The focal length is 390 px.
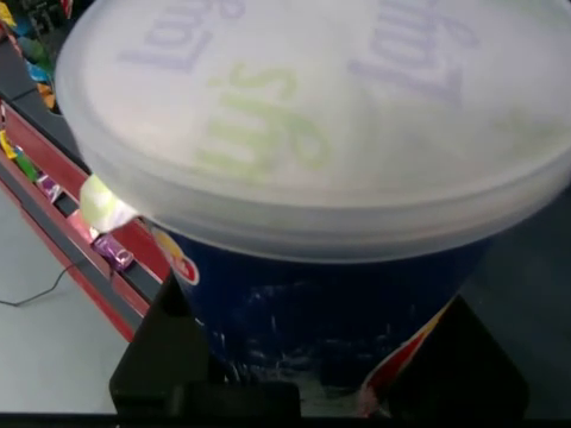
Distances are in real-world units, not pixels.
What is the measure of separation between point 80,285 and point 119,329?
9.18 inches

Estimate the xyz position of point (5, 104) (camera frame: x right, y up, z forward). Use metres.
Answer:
(-0.367, 0.144, 0.493)

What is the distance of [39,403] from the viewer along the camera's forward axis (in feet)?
3.594

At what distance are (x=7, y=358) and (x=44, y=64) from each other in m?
1.153

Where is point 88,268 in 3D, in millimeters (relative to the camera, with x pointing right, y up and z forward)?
(-641, -176, 1240)

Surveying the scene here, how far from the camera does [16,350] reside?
118.8cm

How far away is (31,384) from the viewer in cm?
112.6

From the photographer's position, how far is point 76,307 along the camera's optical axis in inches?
49.13

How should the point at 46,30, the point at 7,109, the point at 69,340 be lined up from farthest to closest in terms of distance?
the point at 69,340 → the point at 7,109 → the point at 46,30

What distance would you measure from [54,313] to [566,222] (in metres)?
1.378

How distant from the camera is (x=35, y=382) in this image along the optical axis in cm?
112.9

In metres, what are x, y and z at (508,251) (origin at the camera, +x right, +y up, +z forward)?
(0.182, -0.031, 0.333)

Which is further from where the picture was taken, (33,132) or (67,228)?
(67,228)

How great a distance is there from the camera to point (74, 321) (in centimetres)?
122.3

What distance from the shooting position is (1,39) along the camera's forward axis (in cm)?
59.5

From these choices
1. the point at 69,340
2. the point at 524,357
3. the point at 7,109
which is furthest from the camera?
the point at 69,340

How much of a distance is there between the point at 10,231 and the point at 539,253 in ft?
5.486

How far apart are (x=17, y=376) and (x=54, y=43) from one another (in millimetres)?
1150

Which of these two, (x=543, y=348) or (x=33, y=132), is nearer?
(x=543, y=348)

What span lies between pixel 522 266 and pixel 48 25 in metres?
0.497

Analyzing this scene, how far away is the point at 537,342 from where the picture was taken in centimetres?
28.3

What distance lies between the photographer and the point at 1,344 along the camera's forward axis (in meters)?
1.201

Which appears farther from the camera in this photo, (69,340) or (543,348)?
(69,340)
